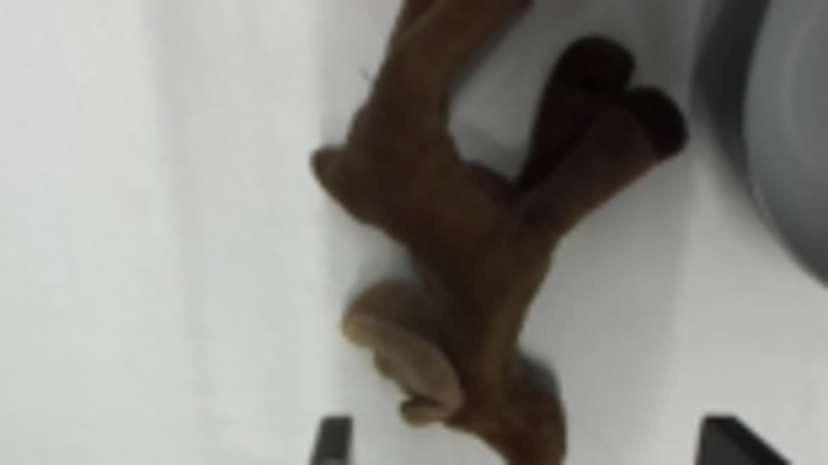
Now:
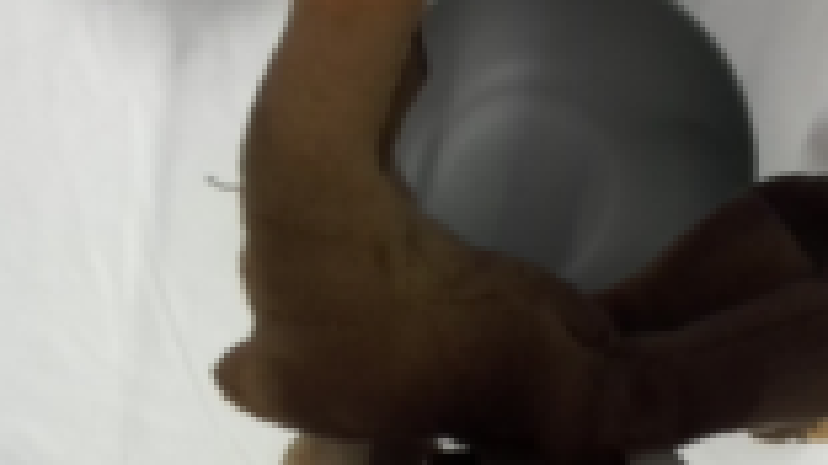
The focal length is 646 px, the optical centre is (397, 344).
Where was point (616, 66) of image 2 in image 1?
out of view
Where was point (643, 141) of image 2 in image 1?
out of view
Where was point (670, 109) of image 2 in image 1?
out of view
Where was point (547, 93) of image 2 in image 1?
out of view
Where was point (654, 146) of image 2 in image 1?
out of view
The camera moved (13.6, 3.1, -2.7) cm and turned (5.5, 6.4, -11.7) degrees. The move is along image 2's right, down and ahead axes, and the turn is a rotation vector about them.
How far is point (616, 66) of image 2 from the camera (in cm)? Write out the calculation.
Same point in image 1: out of view, so can't triangulate
Depth ≈ 29.4 cm
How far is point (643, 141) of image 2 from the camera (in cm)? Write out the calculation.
Same point in image 1: out of view, so can't triangulate
Depth ≈ 30.5 cm
